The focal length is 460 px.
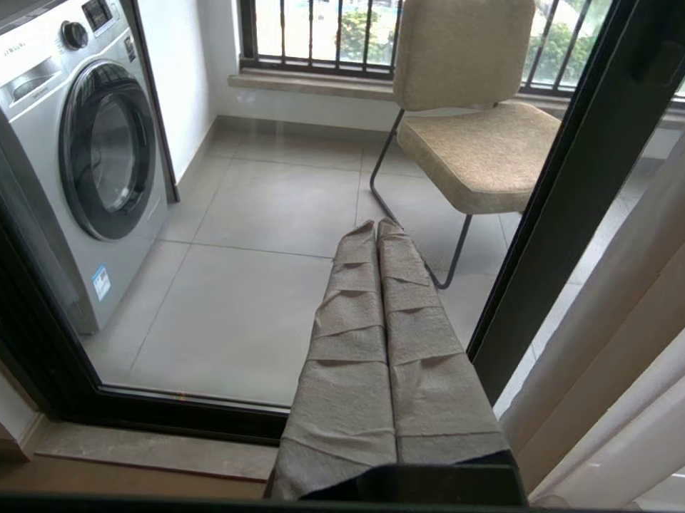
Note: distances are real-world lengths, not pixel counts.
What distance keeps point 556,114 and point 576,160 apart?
1.729 meters

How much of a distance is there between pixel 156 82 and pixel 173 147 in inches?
10.83

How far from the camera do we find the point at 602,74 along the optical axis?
1.625 feet

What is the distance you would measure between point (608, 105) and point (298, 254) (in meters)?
1.295

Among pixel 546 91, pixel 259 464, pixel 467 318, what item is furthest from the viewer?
pixel 546 91

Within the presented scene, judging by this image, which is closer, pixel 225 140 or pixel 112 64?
pixel 112 64

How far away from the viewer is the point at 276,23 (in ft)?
6.895

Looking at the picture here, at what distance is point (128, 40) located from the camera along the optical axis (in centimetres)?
132.0

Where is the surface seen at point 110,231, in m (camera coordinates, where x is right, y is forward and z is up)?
(-0.660, 1.306, 0.070)

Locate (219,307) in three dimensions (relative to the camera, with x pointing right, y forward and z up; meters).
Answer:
(-0.405, 1.522, -0.172)

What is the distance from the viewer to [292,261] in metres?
1.692

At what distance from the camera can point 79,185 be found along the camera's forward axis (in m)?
1.141

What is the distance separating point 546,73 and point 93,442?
226.5cm

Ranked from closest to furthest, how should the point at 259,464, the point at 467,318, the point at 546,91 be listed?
the point at 259,464 → the point at 467,318 → the point at 546,91

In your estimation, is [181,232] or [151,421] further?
[181,232]

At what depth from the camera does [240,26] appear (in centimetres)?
209.5

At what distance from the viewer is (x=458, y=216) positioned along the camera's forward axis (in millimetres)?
1911

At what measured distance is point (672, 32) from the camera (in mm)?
462

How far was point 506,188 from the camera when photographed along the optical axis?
1401 mm

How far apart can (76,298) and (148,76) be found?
0.747m

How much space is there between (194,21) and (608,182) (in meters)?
1.819

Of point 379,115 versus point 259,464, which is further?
point 379,115

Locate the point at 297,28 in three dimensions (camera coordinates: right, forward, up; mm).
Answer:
(-206, 2116, 1040)
